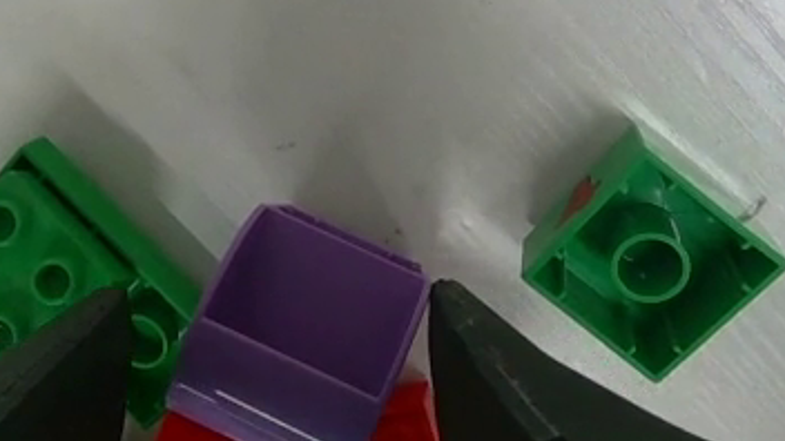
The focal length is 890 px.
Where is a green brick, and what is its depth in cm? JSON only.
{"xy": [634, 250], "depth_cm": 15.7}
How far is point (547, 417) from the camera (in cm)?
8.7
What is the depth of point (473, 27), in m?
0.17
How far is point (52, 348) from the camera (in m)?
0.11
